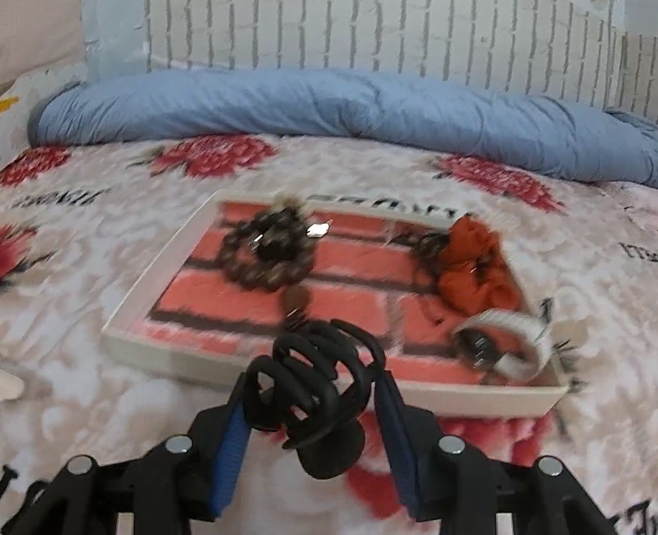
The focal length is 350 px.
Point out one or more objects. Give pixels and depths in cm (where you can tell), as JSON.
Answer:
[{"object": "white band", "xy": [508, 342]}, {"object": "white tray", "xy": [155, 280], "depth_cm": 27.1}, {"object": "orange scrunchie", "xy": [472, 268], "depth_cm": 30.4}, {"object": "rolled blue quilt", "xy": [357, 111], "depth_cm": 70.7}, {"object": "brown bead bracelet", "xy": [267, 254]}]

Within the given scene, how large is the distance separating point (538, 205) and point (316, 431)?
2.010ft

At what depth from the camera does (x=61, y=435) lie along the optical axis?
0.161 meters

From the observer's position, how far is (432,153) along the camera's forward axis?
28.31 inches

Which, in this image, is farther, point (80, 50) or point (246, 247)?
point (80, 50)

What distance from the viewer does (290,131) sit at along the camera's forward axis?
0.737m

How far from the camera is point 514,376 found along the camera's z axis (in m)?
0.227

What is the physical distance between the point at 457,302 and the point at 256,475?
212 mm

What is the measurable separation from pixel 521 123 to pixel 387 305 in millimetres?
699

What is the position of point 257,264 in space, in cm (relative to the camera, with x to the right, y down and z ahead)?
(-6.9, -0.4, 32.9)

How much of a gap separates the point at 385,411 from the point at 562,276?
15.08 inches

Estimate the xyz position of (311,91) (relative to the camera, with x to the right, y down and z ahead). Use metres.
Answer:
(-0.035, -0.397, 0.704)

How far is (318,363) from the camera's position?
9.8 centimetres

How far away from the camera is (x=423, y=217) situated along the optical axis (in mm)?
387

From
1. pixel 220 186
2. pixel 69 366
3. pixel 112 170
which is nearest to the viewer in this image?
pixel 69 366

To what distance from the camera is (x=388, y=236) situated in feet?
1.298

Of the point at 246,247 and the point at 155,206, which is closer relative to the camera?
the point at 246,247

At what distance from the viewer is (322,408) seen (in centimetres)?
9.0
